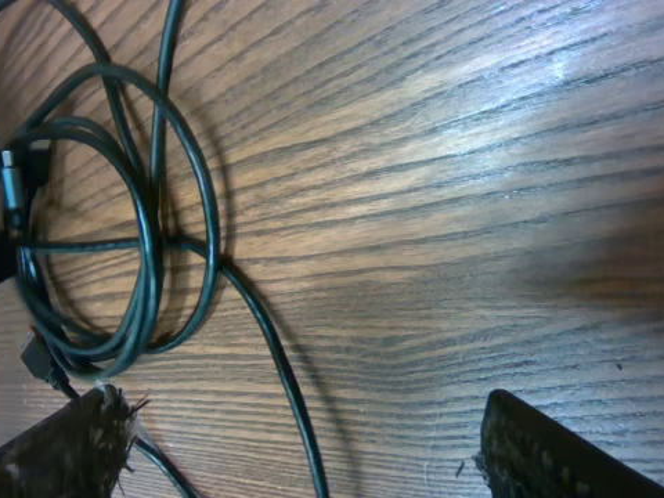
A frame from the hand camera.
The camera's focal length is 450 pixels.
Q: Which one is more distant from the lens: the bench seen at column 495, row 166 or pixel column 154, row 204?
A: Pixel column 154, row 204.
